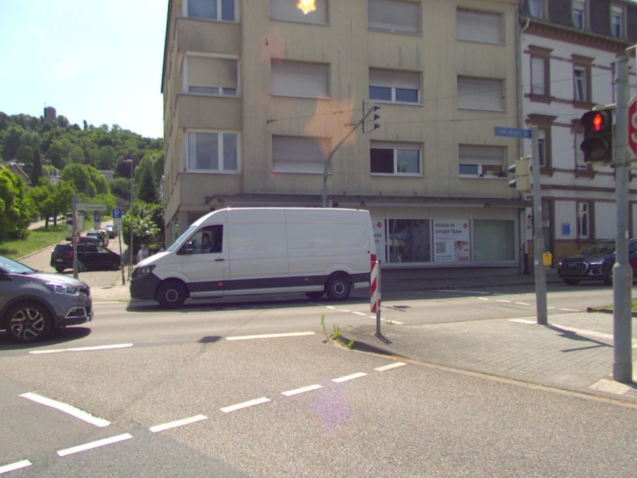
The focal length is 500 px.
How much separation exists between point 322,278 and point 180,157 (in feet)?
34.6

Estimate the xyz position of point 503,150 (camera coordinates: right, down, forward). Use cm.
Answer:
(831, -386, 2340)

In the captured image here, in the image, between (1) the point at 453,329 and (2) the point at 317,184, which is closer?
(1) the point at 453,329

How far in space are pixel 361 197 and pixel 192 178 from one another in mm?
6565

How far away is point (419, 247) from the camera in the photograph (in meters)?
27.2

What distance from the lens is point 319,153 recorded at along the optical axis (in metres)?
20.5

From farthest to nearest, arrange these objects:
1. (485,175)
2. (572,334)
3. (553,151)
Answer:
(553,151), (485,175), (572,334)

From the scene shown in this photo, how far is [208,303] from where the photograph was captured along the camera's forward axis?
1232 cm

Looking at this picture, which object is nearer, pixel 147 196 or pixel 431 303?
pixel 431 303

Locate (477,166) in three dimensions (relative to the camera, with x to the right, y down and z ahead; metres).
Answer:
(7.04, -3.14, 23.00)

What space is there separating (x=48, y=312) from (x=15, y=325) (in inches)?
23.6

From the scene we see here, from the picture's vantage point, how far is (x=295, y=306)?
12.3m

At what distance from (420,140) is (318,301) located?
10.6 meters

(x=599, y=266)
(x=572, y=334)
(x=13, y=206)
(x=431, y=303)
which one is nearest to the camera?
(x=572, y=334)

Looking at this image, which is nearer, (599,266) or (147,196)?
(599,266)

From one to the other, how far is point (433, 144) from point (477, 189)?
2804mm

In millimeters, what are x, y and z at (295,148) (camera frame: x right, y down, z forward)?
(-941, -3545, 20096)

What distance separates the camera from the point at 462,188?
22.4m

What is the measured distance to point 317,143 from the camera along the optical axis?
2041 centimetres

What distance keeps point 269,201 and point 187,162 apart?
3.80m

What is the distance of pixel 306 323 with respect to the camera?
935cm

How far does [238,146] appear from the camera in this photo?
1986cm

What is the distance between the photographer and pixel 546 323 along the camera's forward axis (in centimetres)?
879
